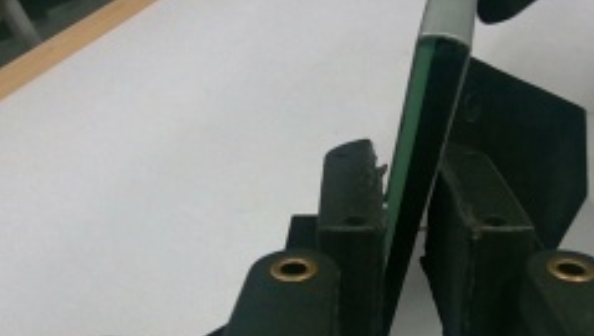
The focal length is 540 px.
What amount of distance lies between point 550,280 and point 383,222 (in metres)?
0.026

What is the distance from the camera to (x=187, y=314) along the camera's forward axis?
0.235m

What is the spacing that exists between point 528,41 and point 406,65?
83 millimetres

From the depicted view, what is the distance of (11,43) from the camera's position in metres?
1.808

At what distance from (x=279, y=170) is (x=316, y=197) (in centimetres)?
3.2

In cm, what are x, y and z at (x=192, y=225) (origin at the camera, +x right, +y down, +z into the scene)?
(-5.1, 2.9, 27.8)

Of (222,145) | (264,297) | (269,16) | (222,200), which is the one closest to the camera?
(264,297)

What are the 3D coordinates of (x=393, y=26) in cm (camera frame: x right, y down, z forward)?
(7.2, -10.3, 39.9)

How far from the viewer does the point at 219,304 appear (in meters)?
0.235

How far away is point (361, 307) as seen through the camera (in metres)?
0.083

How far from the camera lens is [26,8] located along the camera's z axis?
1.969 m

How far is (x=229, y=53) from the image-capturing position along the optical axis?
40.9 cm

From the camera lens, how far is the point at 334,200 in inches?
3.58

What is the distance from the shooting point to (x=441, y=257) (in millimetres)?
91

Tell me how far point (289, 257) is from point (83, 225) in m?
0.242

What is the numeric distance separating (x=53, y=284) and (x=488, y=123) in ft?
0.692

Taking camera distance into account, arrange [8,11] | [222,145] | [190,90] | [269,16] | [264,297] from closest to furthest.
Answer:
[264,297]
[222,145]
[190,90]
[269,16]
[8,11]

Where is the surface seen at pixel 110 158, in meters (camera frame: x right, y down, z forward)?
(-0.108, -0.005, 0.335)

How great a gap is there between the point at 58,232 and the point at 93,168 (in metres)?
0.051

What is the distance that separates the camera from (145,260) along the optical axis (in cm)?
26.5

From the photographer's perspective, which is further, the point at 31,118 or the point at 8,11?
the point at 8,11

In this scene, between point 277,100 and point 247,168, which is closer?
point 247,168

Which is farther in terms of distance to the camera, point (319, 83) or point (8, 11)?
point (8, 11)
